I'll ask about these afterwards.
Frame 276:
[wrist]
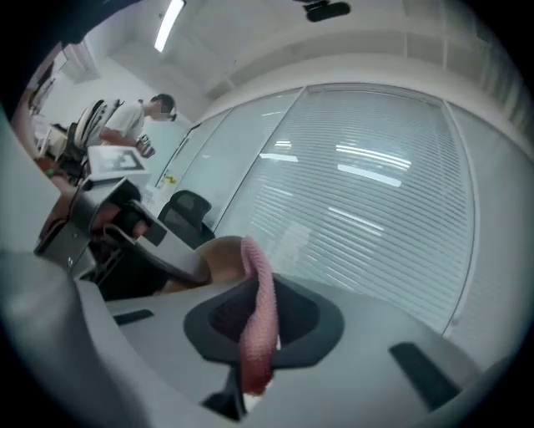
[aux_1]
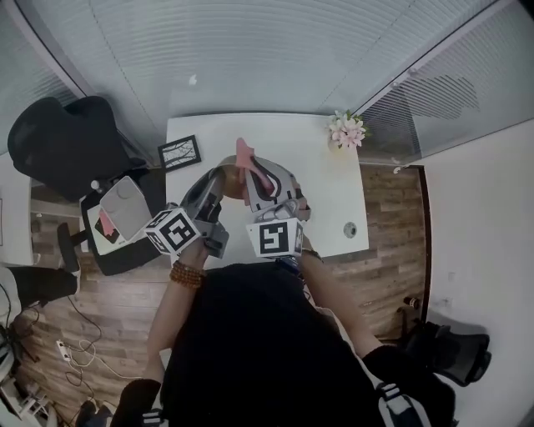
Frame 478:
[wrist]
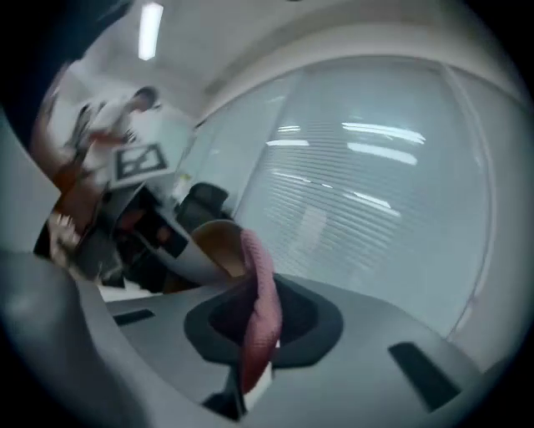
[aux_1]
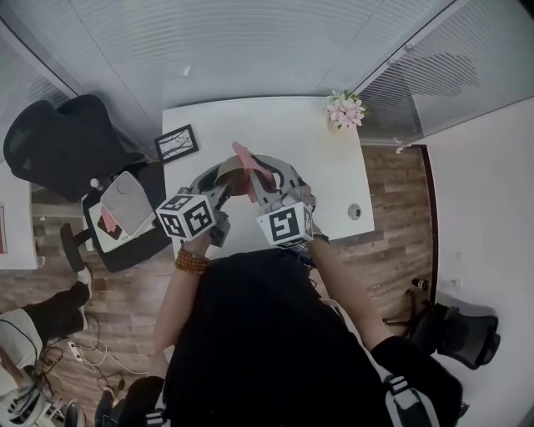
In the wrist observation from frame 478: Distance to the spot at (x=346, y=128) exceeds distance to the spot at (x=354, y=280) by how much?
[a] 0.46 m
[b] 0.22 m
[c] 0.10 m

[c] 0.10 m

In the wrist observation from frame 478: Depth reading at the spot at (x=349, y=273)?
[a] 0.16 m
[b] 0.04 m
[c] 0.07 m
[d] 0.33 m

[d] 0.33 m

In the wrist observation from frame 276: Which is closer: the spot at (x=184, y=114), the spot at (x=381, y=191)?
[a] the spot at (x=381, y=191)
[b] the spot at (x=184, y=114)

[a] the spot at (x=381, y=191)

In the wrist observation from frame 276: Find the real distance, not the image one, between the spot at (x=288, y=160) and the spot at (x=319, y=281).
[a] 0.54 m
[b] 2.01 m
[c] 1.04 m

[a] 0.54 m

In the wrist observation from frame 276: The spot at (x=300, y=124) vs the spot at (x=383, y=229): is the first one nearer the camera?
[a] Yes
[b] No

[b] No

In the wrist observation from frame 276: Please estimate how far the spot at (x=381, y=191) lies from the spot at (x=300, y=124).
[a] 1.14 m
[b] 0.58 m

[b] 0.58 m

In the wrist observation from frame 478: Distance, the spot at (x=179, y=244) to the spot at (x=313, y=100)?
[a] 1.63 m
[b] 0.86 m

[b] 0.86 m

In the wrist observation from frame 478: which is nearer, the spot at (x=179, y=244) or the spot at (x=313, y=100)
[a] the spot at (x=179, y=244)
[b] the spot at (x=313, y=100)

[a] the spot at (x=179, y=244)

